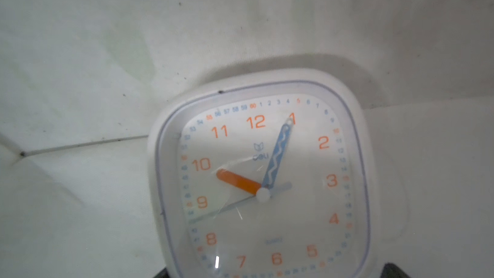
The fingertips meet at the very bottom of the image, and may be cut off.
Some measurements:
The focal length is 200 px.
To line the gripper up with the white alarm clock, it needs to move 0.007 meters to the left.
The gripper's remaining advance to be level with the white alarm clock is 0.021 meters.
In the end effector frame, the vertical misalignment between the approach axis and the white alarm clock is 0.045 meters up.
